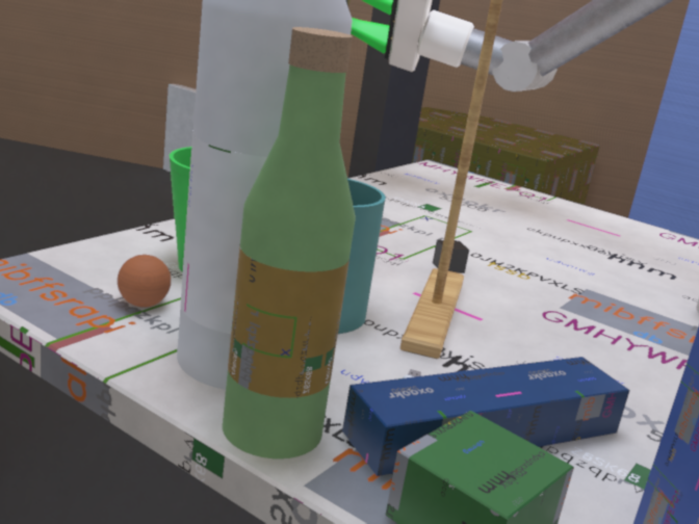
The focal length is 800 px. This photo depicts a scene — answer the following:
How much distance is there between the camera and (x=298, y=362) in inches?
16.92

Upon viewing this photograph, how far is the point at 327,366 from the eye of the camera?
0.446 meters

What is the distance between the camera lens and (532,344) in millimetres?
642

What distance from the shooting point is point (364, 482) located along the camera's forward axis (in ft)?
1.450

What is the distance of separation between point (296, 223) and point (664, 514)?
235 millimetres

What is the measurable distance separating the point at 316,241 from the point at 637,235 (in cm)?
67.8

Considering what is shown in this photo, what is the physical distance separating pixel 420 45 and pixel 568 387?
518 mm

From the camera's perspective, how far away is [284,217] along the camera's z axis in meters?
0.401

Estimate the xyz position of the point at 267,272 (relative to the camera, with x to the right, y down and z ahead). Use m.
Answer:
(-0.042, 0.006, 0.412)

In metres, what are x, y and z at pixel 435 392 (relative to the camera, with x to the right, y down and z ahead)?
(0.051, 0.078, 0.478)

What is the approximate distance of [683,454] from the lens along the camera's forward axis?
392 mm

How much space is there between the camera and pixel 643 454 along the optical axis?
1.678ft

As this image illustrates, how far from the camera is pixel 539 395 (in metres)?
0.493

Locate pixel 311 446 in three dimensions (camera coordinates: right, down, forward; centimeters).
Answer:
(-2.2, 10.6, 46.1)

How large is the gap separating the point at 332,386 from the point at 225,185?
0.158 meters

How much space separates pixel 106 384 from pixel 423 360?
8.88 inches

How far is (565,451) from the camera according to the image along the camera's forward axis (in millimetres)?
502
